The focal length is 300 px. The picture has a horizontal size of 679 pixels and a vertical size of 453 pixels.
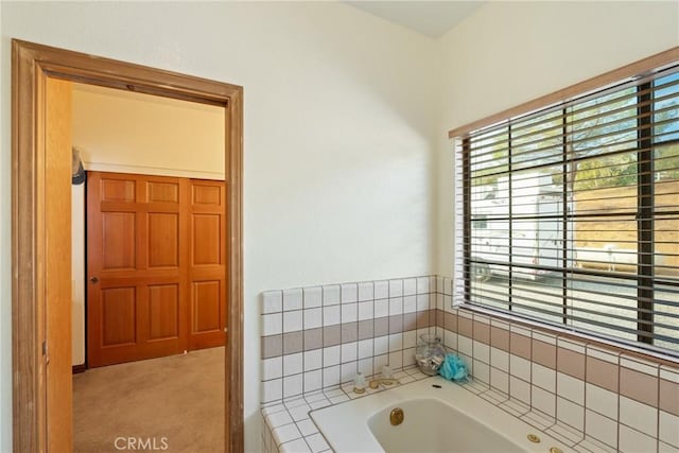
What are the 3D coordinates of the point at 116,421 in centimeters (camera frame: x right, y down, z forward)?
(-170, 148, 229)

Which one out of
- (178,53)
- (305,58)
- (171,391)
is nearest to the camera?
(178,53)

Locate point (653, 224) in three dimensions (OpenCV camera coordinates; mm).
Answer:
(1148, -8, 1102)

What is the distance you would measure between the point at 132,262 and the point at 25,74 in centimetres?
270

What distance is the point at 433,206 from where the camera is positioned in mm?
1932

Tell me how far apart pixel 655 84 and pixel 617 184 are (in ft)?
1.18

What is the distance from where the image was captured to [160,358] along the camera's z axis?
338cm

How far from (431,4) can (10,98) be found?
190 cm

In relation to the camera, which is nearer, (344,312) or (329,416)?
(329,416)

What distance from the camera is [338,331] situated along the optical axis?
160 centimetres

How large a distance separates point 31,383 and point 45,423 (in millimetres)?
197

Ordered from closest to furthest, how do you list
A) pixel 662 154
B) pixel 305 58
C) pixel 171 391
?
pixel 662 154 < pixel 305 58 < pixel 171 391

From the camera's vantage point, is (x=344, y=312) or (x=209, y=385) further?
(x=209, y=385)

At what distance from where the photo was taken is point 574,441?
3.97 feet

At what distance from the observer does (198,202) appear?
12.0ft

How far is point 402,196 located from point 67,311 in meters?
1.94

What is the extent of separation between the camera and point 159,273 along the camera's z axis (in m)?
3.41

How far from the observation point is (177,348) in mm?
3479

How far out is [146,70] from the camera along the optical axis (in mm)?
1221

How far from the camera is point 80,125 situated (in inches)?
120

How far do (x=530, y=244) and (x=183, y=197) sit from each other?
137 inches

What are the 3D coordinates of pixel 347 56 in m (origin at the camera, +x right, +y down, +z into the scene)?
(0.04, -0.93, 1.65)

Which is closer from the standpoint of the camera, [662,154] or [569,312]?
[662,154]
